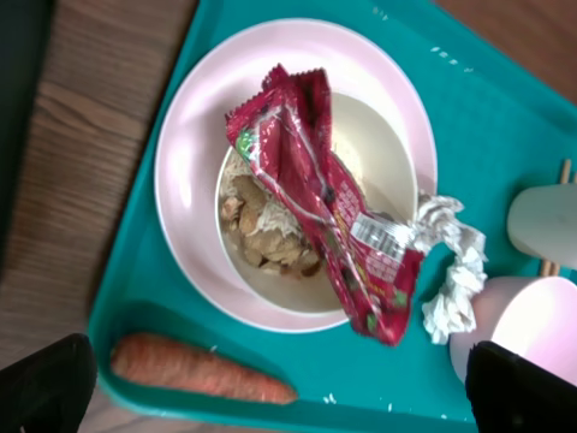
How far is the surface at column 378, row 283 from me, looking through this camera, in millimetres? Around 207 mm.
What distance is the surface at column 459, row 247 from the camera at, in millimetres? Somewhere near 263 mm.
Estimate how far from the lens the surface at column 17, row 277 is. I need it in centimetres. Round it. Roughly 20 cm from the viewpoint.
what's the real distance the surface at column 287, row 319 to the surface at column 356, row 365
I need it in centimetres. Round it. It's about 8 cm.
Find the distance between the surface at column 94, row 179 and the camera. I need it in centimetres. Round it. Somewhere near 21 cm.
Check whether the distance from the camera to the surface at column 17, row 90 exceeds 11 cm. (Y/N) Y
